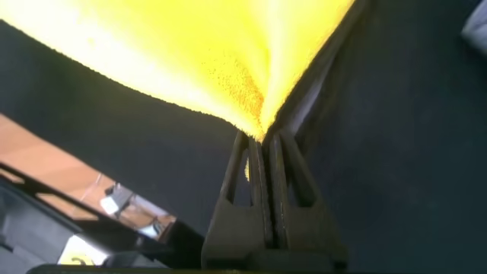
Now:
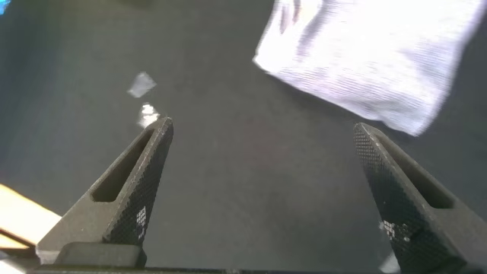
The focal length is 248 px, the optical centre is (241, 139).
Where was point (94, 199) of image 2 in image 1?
on the gripper
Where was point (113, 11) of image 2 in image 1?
out of view
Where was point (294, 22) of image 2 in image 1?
out of view
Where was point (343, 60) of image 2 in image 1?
out of view
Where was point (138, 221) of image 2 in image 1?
on the gripper
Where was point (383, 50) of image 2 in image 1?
out of view
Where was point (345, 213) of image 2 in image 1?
out of view
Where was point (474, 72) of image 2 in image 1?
out of view
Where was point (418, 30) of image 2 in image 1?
out of view
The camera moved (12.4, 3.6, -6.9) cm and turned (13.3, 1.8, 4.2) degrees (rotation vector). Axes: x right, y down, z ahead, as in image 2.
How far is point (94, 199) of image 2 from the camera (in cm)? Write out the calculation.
In image 1: it moves with the camera, so can't triangulate
Depth ≈ 8.0 cm
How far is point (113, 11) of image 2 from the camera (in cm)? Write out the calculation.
In image 1: out of view, so can't triangulate
Depth ≈ 27.4 cm
